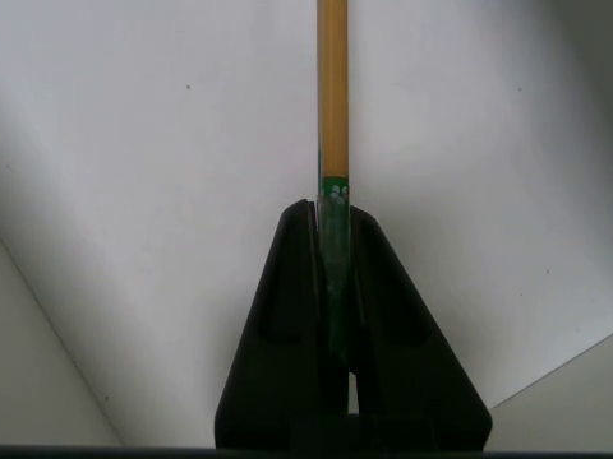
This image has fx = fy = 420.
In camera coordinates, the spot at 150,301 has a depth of 6.9 inches.
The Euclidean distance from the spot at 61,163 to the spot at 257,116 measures 3.3 inches.
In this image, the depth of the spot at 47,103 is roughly 6.7 inches.
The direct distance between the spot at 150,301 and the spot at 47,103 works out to 3.7 inches.
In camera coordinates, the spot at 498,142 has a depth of 7.3 inches.
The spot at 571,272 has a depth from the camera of 7.3 inches.
